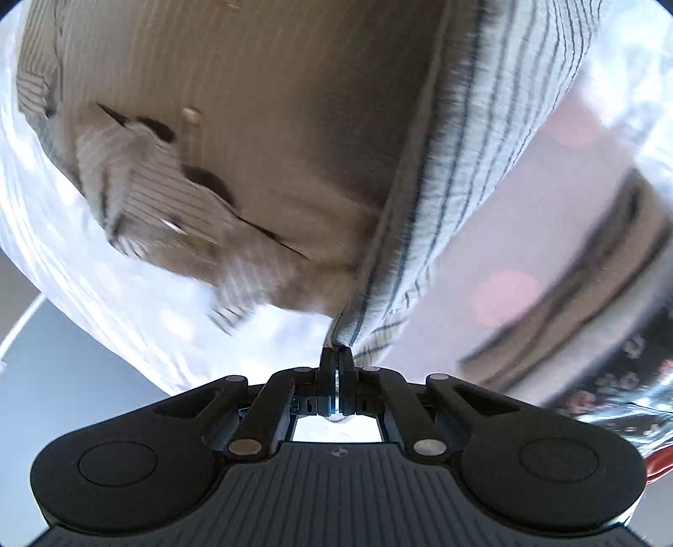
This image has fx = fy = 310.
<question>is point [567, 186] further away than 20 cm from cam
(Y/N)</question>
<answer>N</answer>
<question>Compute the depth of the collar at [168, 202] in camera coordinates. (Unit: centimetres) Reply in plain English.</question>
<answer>The collar at [168, 202] appears at a camera distance of 21.1 cm.</answer>
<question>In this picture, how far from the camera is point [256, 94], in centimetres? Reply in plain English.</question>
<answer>From where the picture was taken, point [256, 94] is about 15.2 cm away.</answer>
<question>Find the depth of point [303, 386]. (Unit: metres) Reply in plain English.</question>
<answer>Looking through the camera, point [303, 386] is about 0.110 m away.</answer>
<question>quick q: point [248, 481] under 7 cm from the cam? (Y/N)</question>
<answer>Y</answer>
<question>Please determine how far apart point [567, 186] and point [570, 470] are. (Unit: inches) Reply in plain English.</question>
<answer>From point [567, 186] to point [570, 470] it is 6.2 in.</answer>
